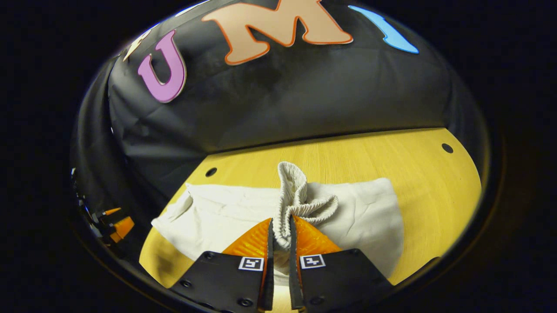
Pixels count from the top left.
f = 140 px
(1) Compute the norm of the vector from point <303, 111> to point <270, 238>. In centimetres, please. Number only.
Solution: 37
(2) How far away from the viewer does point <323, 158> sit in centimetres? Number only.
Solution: 36
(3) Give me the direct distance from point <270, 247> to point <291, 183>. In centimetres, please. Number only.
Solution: 11
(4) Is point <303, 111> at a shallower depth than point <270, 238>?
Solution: No
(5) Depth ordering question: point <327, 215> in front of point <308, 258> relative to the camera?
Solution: No
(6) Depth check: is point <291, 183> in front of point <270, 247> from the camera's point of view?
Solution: No
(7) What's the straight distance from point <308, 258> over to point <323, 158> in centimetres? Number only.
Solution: 32
